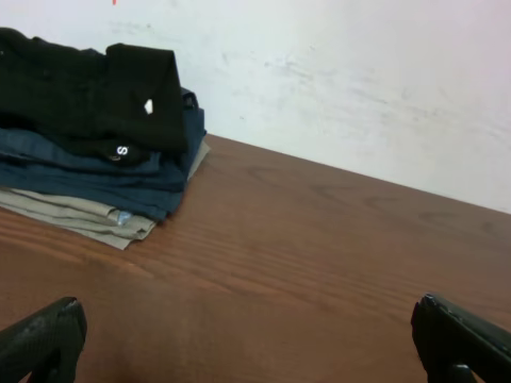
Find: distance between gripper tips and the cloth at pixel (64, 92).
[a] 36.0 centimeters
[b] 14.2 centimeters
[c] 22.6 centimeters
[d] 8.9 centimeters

a

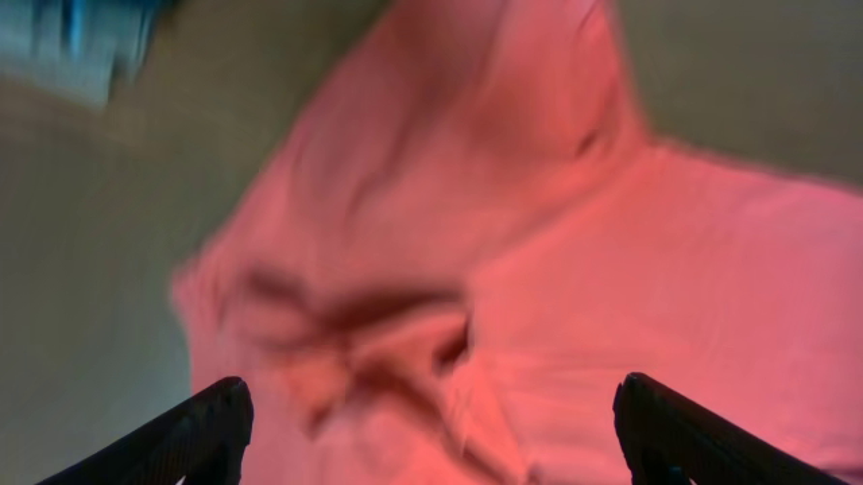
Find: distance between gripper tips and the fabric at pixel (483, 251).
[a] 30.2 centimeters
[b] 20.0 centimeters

b

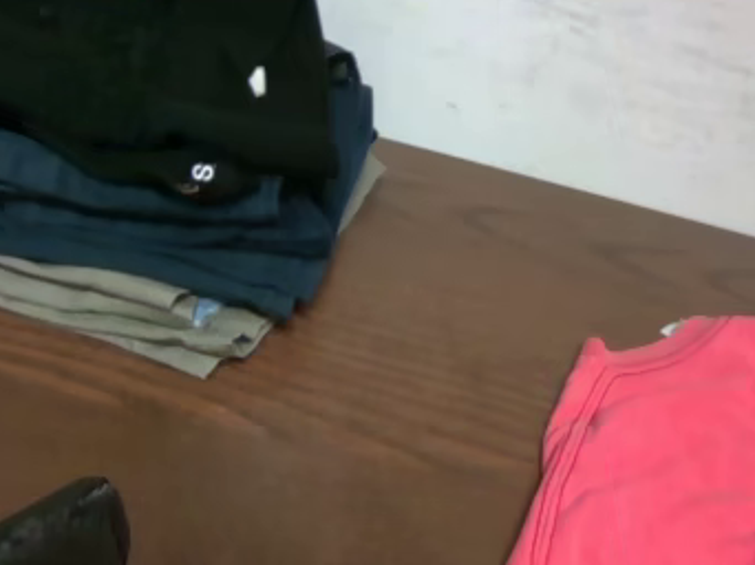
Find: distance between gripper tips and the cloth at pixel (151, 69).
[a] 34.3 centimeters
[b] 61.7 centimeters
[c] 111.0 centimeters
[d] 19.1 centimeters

a

